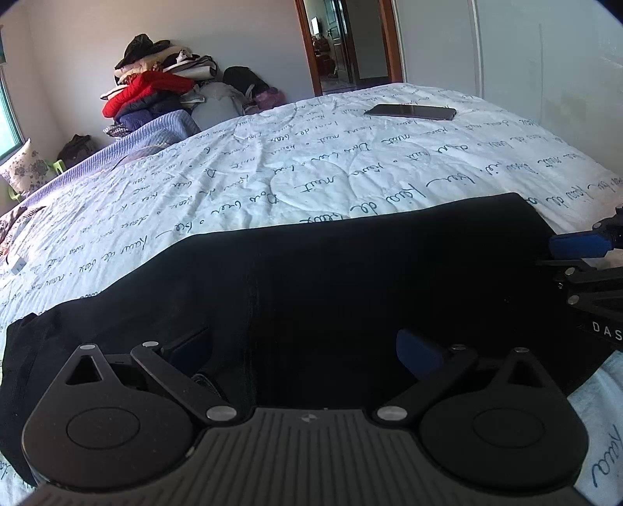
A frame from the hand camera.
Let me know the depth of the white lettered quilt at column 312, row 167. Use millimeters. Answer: The camera is 342 mm from the white lettered quilt at column 312, row 167.
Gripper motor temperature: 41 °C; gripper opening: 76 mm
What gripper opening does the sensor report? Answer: It reports 76 mm.
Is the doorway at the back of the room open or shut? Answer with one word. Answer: Open
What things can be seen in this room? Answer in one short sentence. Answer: There is a bed with a printed cover, a black cloth item, a phone, a pile of clothes, a patterned cushion and a doorway.
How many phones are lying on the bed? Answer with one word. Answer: One
